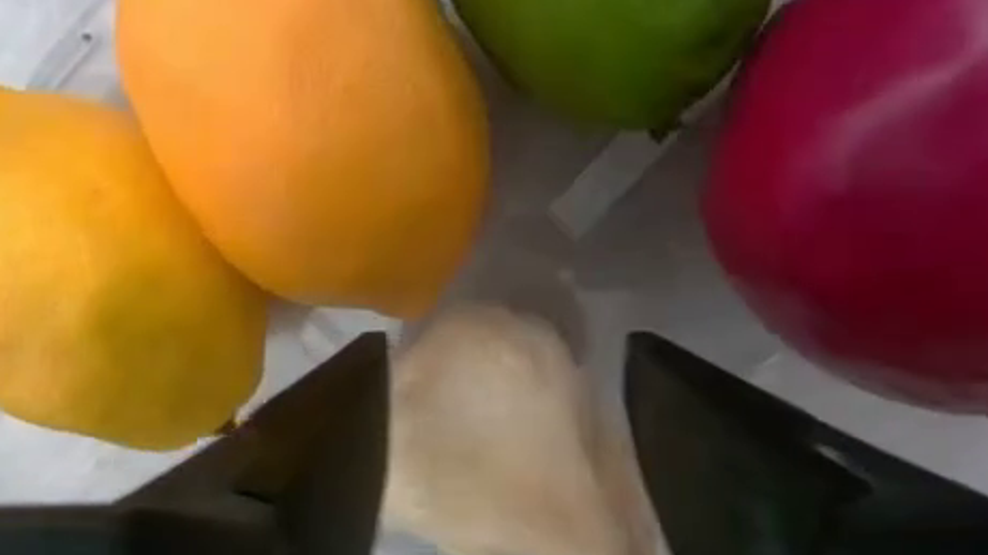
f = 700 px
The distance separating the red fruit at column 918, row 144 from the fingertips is six centimetres.
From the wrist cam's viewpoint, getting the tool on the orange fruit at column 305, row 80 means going up.
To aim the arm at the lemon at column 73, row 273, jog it six centimetres to the left and two centimetres up.
